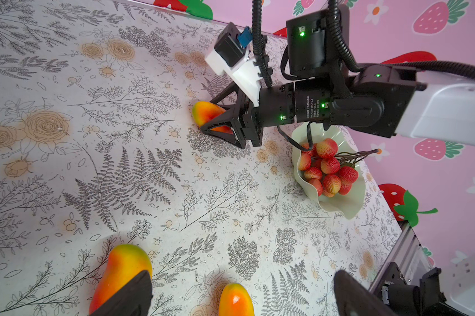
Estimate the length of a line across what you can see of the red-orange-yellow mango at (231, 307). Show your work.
True size ≈ 4.5 cm
Edges: (219, 307), (253, 307)
Apparent size = 253 - 219 = 34 px
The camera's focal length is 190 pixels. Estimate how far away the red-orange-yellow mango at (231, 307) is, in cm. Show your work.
Depth = focal length * true size / apparent size = 190 * 4.5 / 34 = 25.1 cm
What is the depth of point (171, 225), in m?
0.270
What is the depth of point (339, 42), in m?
0.189
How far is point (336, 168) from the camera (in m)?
0.408
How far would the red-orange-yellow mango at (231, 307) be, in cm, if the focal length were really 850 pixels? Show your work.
Depth = focal length * true size / apparent size = 850 * 4.5 / 34 = 112.5 cm
